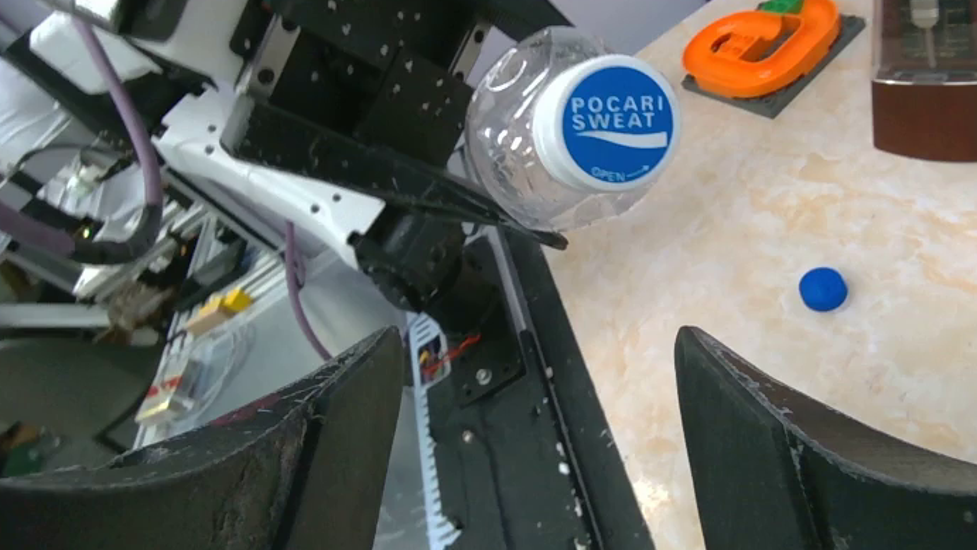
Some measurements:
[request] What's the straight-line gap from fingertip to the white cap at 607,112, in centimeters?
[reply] 5.6
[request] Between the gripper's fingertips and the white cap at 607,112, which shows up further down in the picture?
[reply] the gripper's fingertips
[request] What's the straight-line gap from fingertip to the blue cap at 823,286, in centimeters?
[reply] 32.5
